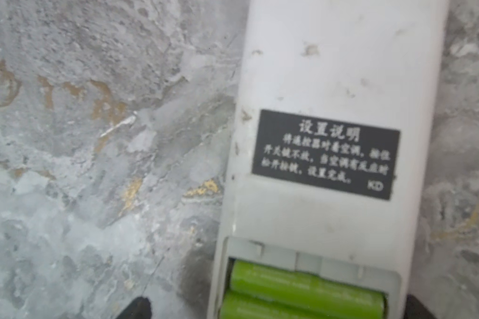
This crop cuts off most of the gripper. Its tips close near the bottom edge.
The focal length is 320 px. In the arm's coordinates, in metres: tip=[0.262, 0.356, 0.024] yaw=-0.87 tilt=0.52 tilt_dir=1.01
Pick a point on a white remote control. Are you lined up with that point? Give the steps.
White remote control: pixel (346, 26)
Going straight down, the gripper lands at: (267, 314)
Offset right in the image: about 0.023 m
Offset up in the image: about 0.076 m
Image right, in the arm's axes = (cos(yaw), sin(yaw)) = (cos(-0.87), sin(-0.87)) = (0.645, -0.764)
Image up, in the arm's axes = (-sin(yaw), cos(yaw)) = (0.764, 0.645)
Move = offset right * image right + offset up * image up = 0.023 * (0.645, -0.764) + 0.076 * (0.764, 0.645) = (0.073, 0.031) m
New position = tip + move = (0.262, 0.356) + (0.073, 0.031) = (0.335, 0.387) m
Length of the move = sqrt(0.073^2 + 0.031^2) = 0.079 m
Lined up (within 0.02 m)? 0.079 >= 0.02, so no
